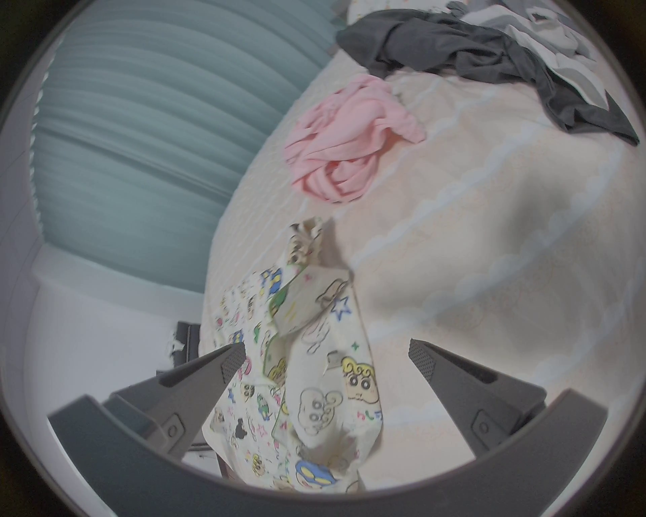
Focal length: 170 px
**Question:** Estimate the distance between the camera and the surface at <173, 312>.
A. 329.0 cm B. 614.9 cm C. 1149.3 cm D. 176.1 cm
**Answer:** D

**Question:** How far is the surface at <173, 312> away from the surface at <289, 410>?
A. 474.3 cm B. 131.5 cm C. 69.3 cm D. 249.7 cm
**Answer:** D

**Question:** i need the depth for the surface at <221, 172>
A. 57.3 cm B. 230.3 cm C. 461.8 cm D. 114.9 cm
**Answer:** D

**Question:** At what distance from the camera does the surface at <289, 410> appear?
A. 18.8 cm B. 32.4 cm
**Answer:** A

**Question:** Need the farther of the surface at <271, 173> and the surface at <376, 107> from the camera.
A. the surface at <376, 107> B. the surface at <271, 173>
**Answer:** B

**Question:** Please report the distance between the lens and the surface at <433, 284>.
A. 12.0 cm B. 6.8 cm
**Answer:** A

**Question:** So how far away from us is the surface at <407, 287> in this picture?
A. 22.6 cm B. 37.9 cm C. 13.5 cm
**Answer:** C

